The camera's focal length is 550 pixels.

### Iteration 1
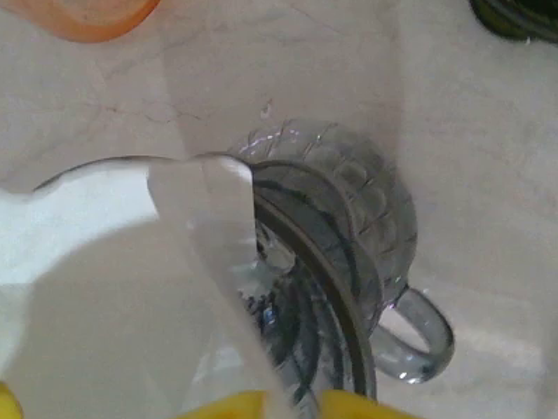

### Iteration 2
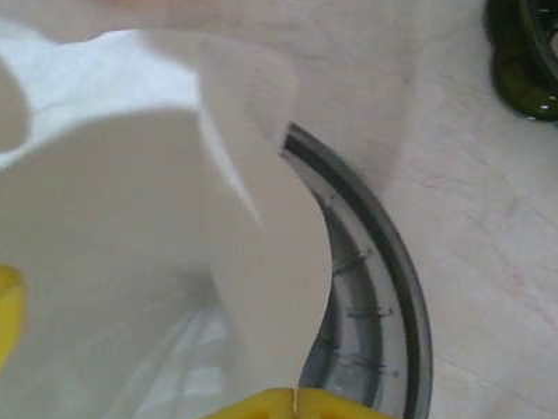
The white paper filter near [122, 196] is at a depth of 15.6 cm.
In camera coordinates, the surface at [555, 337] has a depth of 26.0 cm.
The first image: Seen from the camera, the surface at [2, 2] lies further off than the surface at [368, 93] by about 4.4 cm.
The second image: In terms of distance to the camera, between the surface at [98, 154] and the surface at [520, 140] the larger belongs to the surface at [520, 140].
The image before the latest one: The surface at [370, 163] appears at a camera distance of 27.4 cm.
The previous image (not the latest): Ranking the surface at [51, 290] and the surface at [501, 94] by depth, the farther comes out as the surface at [501, 94].
